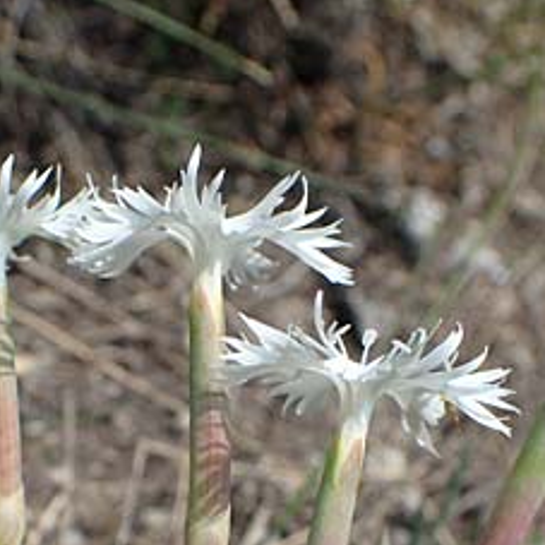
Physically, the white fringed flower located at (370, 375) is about 2 cm in length.
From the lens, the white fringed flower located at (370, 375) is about 20 cm away.
